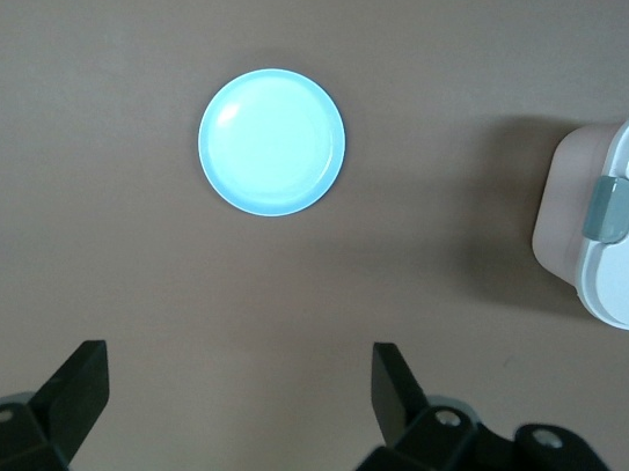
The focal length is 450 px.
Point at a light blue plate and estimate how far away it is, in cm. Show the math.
Position in the image: (272, 141)
Edges: (198, 142), (344, 142)
Apparent span = 344 - 198 = 146 px
Physical span ≈ 18.7 cm
Depth = focal length × physical span / apparent span = 450 × 18.7 / 146 = 57.6 cm
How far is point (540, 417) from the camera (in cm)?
63.9
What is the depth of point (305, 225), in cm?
60.3
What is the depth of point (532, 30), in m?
0.565
